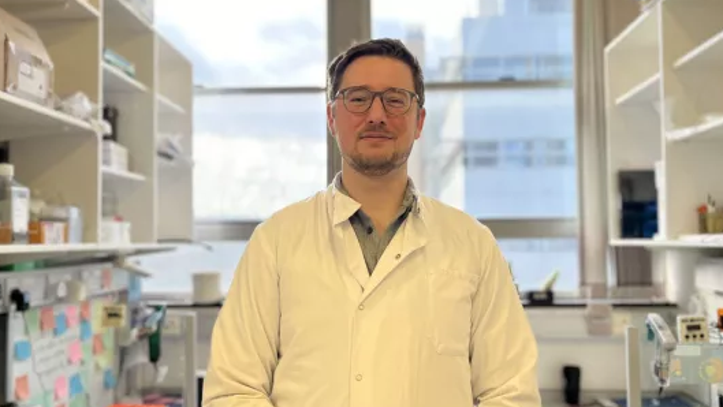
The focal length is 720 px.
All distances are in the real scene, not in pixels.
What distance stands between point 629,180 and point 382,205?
74.9 inches

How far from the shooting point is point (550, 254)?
355cm

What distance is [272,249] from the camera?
1368 mm

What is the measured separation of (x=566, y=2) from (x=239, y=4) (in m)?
1.64

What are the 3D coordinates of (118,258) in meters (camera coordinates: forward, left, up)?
(2.86, 0.98, -0.22)

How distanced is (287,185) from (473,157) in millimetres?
941

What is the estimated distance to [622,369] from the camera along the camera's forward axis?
317cm

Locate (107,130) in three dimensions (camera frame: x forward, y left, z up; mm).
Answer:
(2239, 798, 229)

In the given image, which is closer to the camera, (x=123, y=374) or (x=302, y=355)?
(x=302, y=355)

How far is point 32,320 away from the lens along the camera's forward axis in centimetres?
223

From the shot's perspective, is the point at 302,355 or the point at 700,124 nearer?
the point at 302,355

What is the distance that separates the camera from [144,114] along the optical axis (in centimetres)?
269

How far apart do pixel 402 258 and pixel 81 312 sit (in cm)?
170

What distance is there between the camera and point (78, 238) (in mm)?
2096

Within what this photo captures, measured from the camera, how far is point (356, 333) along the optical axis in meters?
1.28

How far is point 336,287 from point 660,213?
1.69 metres

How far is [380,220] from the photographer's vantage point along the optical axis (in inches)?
55.8

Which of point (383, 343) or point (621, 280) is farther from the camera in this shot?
point (621, 280)

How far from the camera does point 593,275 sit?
327cm

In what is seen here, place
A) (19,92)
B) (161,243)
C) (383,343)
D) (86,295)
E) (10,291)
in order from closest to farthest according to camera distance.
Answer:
(383,343) → (19,92) → (10,291) → (86,295) → (161,243)

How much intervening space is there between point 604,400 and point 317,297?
2.10 m

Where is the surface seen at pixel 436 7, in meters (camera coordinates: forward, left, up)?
(3.60, -0.38, 0.99)

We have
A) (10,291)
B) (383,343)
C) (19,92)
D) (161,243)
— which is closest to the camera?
(383,343)
